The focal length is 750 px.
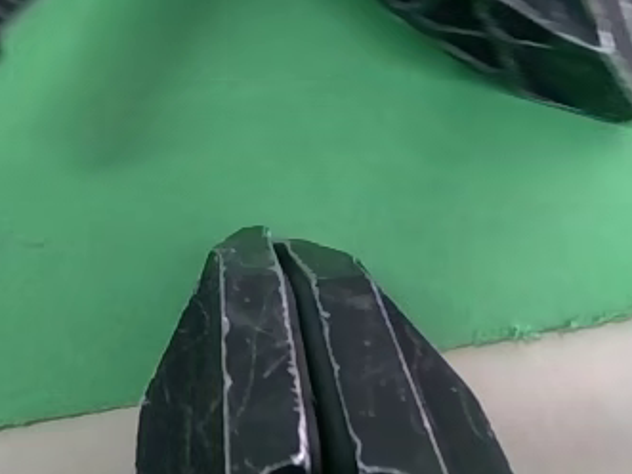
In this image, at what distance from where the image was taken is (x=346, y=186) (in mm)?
110

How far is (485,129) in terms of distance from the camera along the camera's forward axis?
11.8cm

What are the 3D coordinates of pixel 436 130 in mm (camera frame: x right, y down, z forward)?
(18, -16, 117)

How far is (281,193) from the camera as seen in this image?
109mm

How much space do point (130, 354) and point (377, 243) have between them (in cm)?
3.7

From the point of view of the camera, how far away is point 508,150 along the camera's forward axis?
116 mm

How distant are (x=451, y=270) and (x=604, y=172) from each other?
0.029m

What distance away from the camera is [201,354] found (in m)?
0.069

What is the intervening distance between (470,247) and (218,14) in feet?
0.183

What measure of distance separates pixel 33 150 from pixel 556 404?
81 mm

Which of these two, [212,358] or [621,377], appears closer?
[212,358]

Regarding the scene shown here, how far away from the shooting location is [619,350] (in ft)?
0.345

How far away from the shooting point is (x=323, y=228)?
0.346ft

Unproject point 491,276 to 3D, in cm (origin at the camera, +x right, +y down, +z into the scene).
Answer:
(2.4, 0.5, 10.7)

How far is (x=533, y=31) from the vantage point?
107 mm

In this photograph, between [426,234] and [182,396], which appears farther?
[426,234]

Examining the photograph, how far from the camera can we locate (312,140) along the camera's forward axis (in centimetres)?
11.4

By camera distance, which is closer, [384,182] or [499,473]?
[499,473]

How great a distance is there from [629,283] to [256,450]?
0.226 feet

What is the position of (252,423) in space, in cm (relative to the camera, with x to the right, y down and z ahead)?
(-0.5, 1.5, 6.2)

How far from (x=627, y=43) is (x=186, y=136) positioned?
65 mm
